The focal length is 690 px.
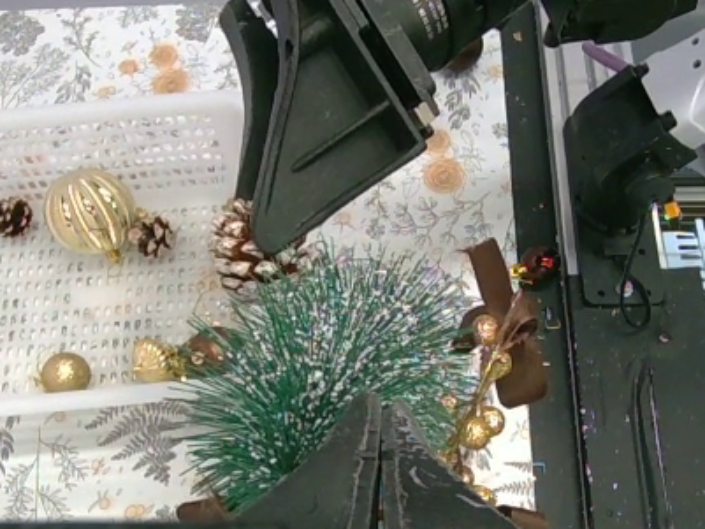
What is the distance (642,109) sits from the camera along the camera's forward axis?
502 millimetres

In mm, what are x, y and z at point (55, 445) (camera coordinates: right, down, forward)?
(-250, 153, 577)

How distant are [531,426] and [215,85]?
0.47m

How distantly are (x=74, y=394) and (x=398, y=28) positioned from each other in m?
0.36

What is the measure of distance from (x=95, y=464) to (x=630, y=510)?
0.44 meters

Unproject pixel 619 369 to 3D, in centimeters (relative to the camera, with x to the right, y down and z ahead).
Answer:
(22.6, 8.9, 56.2)

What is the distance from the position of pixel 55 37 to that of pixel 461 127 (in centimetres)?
45.6

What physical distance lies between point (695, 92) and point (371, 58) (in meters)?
0.30

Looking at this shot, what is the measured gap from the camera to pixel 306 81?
0.29m

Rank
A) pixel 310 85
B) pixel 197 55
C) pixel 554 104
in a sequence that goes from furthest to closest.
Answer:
pixel 197 55
pixel 554 104
pixel 310 85

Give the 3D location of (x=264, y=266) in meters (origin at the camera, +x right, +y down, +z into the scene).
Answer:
(-0.036, 0.001, 0.286)

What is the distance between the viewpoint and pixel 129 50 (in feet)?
2.52

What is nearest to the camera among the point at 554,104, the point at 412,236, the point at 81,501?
the point at 81,501

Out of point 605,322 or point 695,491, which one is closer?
point 695,491

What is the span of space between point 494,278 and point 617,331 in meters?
0.23

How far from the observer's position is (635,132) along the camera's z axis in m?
0.50

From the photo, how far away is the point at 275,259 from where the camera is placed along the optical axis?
0.29 metres

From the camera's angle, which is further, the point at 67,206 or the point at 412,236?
the point at 412,236

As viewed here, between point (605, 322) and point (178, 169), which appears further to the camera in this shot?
point (178, 169)

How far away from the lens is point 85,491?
1.828ft

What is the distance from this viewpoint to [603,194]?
0.55 m

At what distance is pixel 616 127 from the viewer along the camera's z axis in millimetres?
515

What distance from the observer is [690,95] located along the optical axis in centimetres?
47.5
